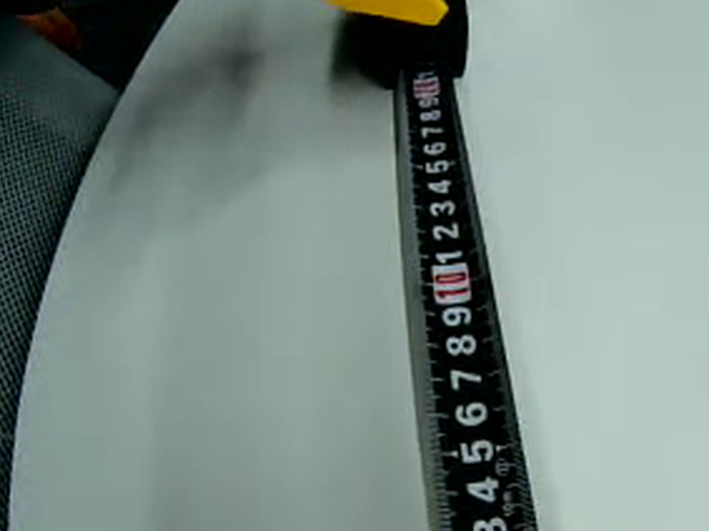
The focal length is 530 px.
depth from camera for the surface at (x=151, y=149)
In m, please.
0.263 m
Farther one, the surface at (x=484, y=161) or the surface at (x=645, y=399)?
The surface at (x=484, y=161)
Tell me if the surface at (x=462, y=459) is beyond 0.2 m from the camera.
No
